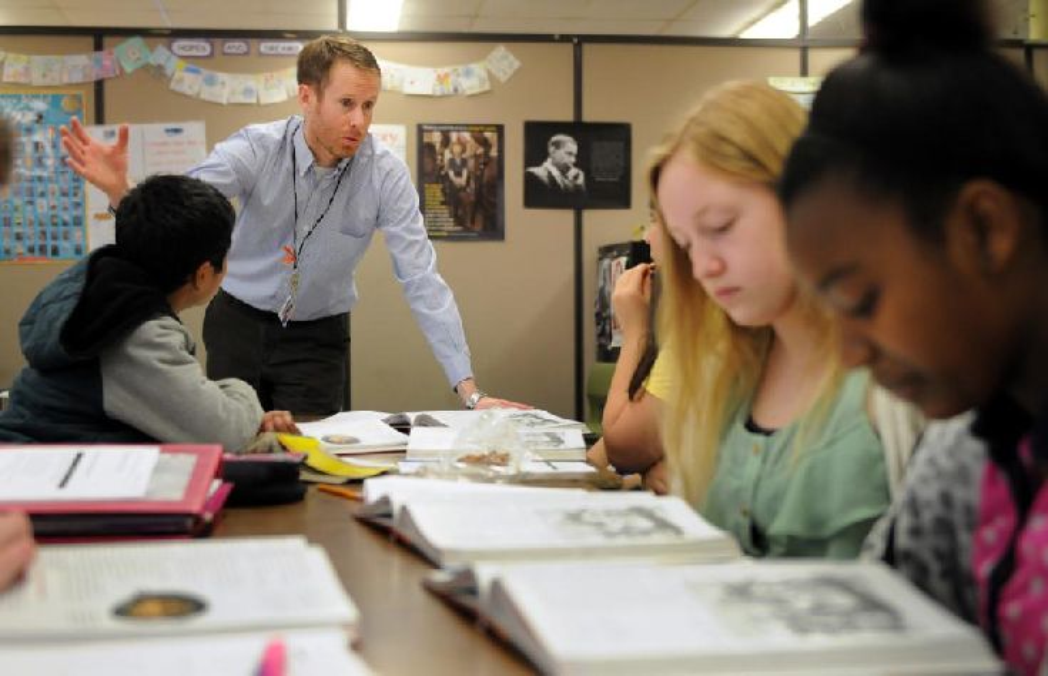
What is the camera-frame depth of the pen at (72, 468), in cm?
108.5
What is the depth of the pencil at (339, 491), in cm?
129.7
